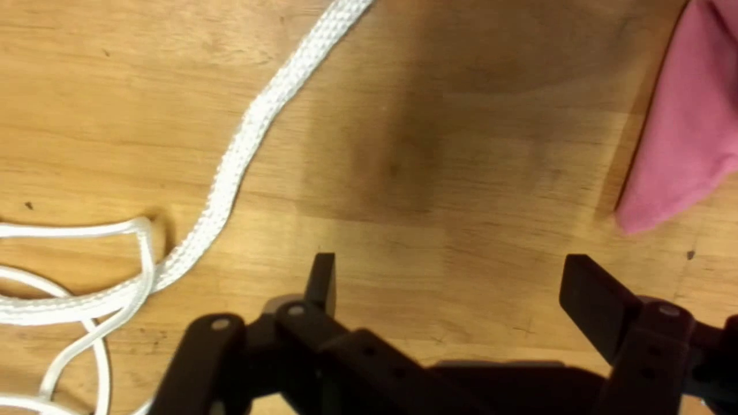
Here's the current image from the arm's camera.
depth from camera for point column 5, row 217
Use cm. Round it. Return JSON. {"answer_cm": 23}
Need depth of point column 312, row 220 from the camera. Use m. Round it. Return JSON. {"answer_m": 0.24}
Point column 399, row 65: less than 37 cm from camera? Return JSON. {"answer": true}
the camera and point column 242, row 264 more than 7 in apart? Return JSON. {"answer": true}
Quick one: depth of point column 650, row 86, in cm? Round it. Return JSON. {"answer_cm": 23}
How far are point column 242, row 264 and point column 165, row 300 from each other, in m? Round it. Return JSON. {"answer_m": 0.05}
